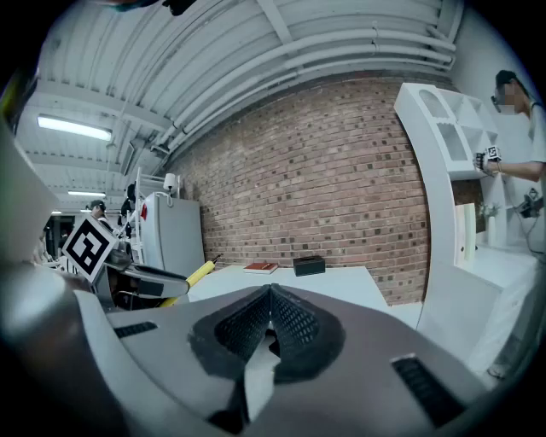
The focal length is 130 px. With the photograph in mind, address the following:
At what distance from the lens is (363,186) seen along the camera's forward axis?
2.605ft

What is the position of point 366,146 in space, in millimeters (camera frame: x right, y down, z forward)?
(701, -557, 765)

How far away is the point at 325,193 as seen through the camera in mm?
905

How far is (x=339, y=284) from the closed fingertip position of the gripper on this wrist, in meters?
0.684

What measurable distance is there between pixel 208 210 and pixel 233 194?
0.396m

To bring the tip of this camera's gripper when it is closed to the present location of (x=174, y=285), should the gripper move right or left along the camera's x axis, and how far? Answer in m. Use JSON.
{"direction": "left", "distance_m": 0.139}

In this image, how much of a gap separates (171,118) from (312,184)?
1.903 m

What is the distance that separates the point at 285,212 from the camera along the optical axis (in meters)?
1.028

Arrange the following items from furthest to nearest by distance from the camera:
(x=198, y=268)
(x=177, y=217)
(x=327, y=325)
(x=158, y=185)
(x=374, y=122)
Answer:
(x=158, y=185) → (x=198, y=268) → (x=177, y=217) → (x=374, y=122) → (x=327, y=325)

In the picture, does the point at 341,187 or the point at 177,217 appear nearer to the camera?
the point at 341,187

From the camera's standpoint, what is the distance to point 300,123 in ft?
3.132

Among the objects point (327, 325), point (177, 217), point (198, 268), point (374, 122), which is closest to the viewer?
point (327, 325)

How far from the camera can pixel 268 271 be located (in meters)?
0.920

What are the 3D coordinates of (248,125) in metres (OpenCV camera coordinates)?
(-0.255, -0.990, 1.159)

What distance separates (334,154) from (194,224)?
1476mm

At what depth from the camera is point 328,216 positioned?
0.898 meters

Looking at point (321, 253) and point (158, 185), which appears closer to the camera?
point (321, 253)

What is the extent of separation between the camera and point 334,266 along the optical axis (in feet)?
2.886

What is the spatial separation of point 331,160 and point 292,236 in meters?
0.663

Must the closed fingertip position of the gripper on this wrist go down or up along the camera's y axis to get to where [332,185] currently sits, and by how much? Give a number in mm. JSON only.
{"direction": "up", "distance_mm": 310}

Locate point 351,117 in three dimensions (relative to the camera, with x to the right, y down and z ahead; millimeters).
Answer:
(642, -841, 786)

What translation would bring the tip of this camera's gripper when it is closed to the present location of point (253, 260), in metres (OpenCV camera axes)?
(-0.171, 0.318, 1.045)

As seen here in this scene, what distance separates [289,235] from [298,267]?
282 millimetres

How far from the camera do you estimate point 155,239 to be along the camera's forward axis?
2.852 feet

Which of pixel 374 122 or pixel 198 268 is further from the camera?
pixel 198 268

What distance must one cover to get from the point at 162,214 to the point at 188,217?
275 millimetres

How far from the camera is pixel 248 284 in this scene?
0.774 metres
